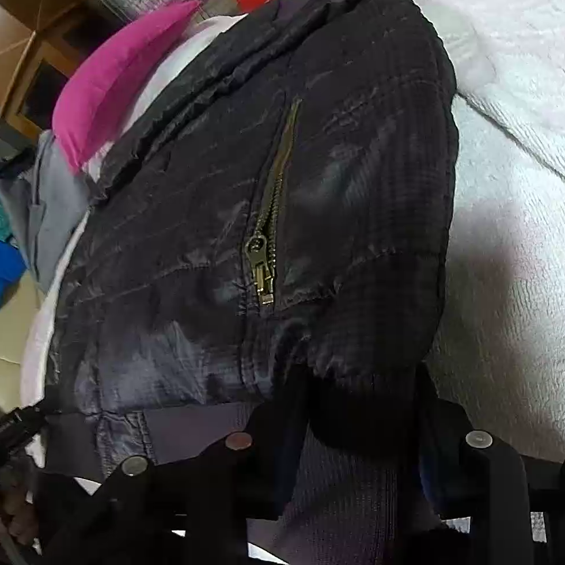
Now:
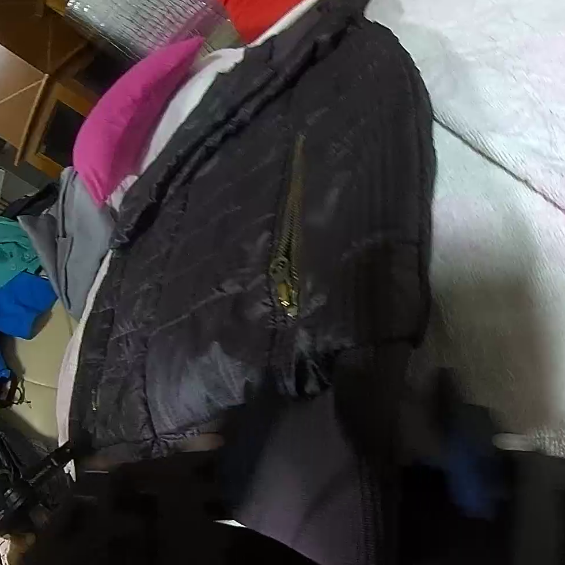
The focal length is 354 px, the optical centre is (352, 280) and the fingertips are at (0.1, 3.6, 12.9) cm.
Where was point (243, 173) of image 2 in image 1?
[230, 134]
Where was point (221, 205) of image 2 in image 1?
[203, 167]
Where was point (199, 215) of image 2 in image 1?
[179, 176]
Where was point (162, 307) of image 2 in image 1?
[124, 271]
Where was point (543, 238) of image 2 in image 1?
out of view
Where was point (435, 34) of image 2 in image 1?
[464, 14]
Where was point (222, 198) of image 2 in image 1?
[204, 160]
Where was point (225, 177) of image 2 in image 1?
[211, 138]
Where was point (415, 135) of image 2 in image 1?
[442, 117]
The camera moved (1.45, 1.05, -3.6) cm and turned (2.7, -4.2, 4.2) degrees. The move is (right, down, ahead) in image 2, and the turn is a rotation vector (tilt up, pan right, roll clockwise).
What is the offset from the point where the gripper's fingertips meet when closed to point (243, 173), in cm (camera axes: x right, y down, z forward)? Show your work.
In image 1: (230, 134)
Lens distortion: too large to triangulate
Depth by eye ≈ 25.8 cm
Right of the camera ≈ -8.5 cm
Down from the camera ≈ -8.4 cm
From the fingertips = (right, down, depth) - fingertips = (-8.5, -8.4, 25.8) - (0.1, 3.6, 12.9) = (-8.6, -12.0, 12.9) cm
Would the fingertips close on that exact spot? no
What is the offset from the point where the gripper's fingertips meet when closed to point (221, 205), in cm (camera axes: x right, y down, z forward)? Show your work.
In image 1: (203, 167)
Lens distortion: too large to triangulate
Depth by eye ≈ 25.6 cm
Right of the camera ≈ -10.2 cm
Down from the camera ≈ -5.8 cm
From the fingertips = (right, down, depth) - fingertips = (-10.2, -5.8, 25.6) - (0.1, 3.6, 12.9) = (-10.3, -9.4, 12.7) cm
Would the fingertips close on that exact spot? no
